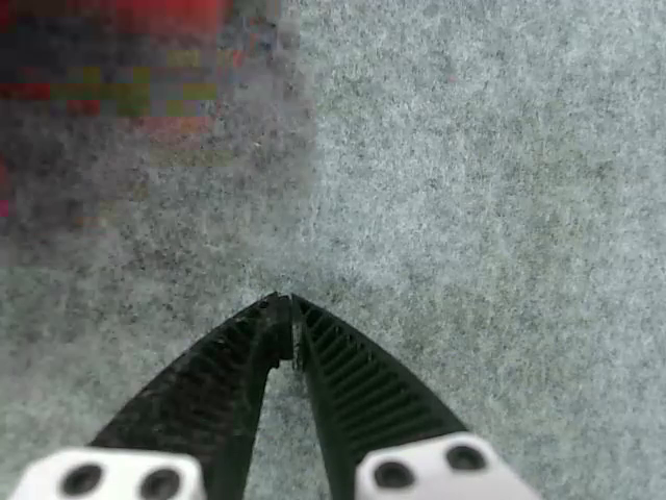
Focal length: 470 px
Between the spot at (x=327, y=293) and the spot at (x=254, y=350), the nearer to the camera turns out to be the spot at (x=254, y=350).
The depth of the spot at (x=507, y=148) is 151 millimetres.
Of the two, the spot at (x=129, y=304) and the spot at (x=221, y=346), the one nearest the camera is the spot at (x=221, y=346).
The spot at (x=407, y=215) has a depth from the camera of 147 millimetres.
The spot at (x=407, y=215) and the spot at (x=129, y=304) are 87 millimetres apart.
